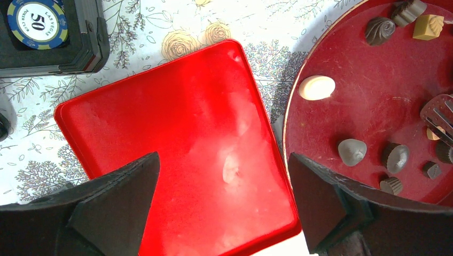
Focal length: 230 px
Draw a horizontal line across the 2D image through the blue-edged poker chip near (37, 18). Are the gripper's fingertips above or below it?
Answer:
below
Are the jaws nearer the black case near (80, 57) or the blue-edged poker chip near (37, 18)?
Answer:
the black case
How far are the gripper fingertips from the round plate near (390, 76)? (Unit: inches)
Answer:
9.5 inches
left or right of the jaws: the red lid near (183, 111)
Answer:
left
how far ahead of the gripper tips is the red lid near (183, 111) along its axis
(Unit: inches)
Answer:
3.7 inches
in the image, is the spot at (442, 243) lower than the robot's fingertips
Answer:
yes
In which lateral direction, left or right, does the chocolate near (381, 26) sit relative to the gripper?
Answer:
right
